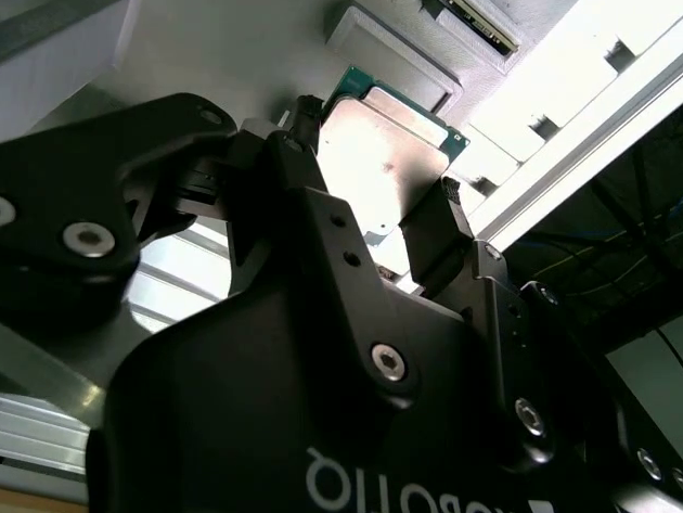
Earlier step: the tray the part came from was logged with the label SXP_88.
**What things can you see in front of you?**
A black gripper, a metal-topped chip, a grey surface, metal rails and some cables

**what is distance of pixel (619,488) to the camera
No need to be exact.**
9 cm.

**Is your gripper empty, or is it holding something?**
Holding something

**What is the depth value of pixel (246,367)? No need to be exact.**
7 cm.

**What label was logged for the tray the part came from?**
The tray was logged with the label SXP_88.

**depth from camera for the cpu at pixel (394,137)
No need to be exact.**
14 cm.

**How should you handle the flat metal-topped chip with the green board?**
Grip it gently by its edges and avoid touching the contacts on its underside.

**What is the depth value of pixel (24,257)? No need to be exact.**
6 cm.

